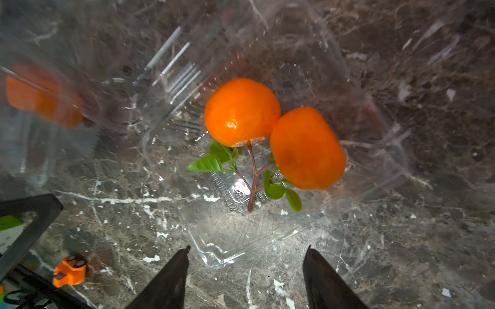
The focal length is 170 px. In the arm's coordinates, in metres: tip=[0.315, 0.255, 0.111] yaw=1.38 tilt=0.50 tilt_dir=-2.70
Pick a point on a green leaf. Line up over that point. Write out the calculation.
Green leaf: at (294, 200)
Where the gripper would land: (273, 202)
Gap right in the picture ≈ 0.023 m
Gap up in the picture ≈ 0.016 m
Picture right, in the arm's axes = (cos(yaw), sin(yaw)) = (cos(1.38), sin(1.38)) = (0.190, 0.982)
Picture up, in the arm's axes = (-sin(yaw), cos(yaw)) = (-0.982, 0.190)
Move = gap right × picture right + gap up × picture up = 0.023 × (0.190, 0.982) + 0.016 × (-0.982, 0.190) = (-0.011, 0.026) m
Goal = tip + move = (0.315, 0.255) + (-0.011, 0.026) = (0.304, 0.281) m
Length of the move = √((-0.011)² + 0.026²) = 0.028 m
Lined up before the move (within 0.02 m)? 0.028 ≥ 0.02, so no
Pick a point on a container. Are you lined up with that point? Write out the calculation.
Container: at (269, 42)
Where the gripper would land: (273, 202)
Gap right in the picture ≈ -0.006 m
Gap up in the picture ≈ 0.153 m
Picture right, in the arm's axes = (cos(yaw), sin(yaw)) = (cos(1.38), sin(1.38)) = (0.190, 0.982)
Picture up, in the arm's axes = (-sin(yaw), cos(yaw)) = (-0.982, 0.190)
Move = gap right × picture right + gap up × picture up = -0.006 × (0.190, 0.982) + 0.153 × (-0.982, 0.190) = (-0.151, 0.023) m
Goal = tip + move = (0.315, 0.255) + (-0.151, 0.023) = (0.164, 0.278) m
Length of the move = √((-0.151)² + 0.023²) = 0.153 m
Lined up (within 0.02 m)? 0.153 ≥ 0.02, so no
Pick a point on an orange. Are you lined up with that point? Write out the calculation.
Orange: at (306, 148)
Where the gripper would land: (273, 202)
Gap right in the picture ≈ 0.031 m
Gap up in the picture ≈ 0.056 m
Picture right, in the arm's axes = (cos(yaw), sin(yaw)) = (cos(1.38), sin(1.38)) = (0.190, 0.982)
Picture up, in the arm's axes = (-sin(yaw), cos(yaw)) = (-0.982, 0.190)
Move = gap right × picture right + gap up × picture up = 0.031 × (0.190, 0.982) + 0.056 × (-0.982, 0.190) = (-0.049, 0.041) m
Goal = tip + move = (0.315, 0.255) + (-0.049, 0.041) = (0.266, 0.296) m
Length of the move = √((-0.049)² + 0.041²) = 0.064 m
Lined up (within 0.02 m)? 0.064 ≥ 0.02, so no
